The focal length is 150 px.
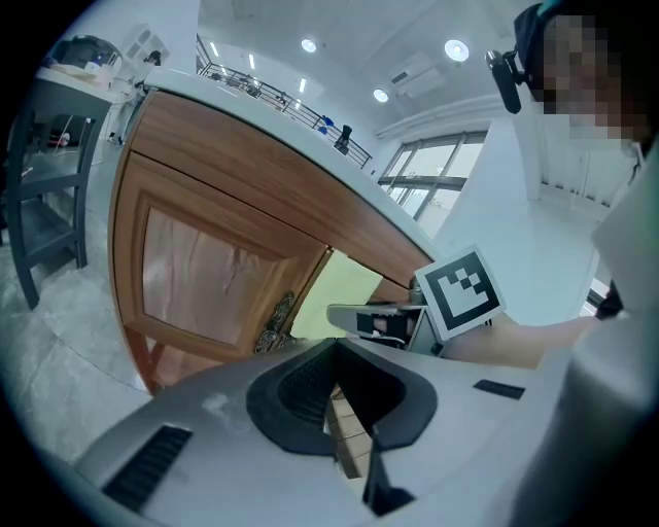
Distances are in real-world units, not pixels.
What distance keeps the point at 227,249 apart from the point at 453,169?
451.2cm

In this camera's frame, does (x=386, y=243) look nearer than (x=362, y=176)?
No

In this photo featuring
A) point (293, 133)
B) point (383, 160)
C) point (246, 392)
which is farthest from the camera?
point (383, 160)

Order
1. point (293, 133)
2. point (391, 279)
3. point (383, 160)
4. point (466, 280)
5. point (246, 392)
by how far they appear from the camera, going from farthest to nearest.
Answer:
point (383, 160) > point (391, 279) > point (293, 133) > point (466, 280) > point (246, 392)

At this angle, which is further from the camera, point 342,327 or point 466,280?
point 342,327

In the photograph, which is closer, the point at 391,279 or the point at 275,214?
the point at 275,214

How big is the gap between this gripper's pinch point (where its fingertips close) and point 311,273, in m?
0.11

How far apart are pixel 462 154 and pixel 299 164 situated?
4.73 metres

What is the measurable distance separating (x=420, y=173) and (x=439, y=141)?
1.36m

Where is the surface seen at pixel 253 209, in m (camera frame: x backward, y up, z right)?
(-0.150, 0.055, -0.083)

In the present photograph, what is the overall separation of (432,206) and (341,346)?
392.7 centimetres

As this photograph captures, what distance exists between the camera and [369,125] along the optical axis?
4741mm

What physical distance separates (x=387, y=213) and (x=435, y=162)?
15.953 feet

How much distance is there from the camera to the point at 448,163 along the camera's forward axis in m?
2.91

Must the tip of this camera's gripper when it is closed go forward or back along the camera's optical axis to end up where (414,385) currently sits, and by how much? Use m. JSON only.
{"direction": "back", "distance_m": 0.061}

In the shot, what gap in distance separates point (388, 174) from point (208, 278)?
596.8 cm

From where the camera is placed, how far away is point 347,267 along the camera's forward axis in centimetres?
20.2

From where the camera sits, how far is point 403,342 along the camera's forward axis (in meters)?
0.14

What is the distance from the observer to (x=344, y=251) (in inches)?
8.05

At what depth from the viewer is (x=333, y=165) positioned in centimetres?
15.1

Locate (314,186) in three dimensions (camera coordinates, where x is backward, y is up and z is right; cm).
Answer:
(-15.8, 8.0, -1.9)

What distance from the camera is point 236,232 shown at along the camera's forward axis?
6.07 inches

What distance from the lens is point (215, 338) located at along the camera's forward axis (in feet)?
0.68

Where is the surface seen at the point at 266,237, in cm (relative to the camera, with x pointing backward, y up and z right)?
(-16.7, 2.7, -7.5)

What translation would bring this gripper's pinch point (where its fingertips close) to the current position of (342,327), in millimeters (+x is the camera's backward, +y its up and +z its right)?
(-75, -30, 4)

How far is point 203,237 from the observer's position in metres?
0.15

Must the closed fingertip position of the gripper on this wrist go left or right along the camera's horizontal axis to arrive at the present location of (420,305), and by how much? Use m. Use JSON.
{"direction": "right", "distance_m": 0.070}
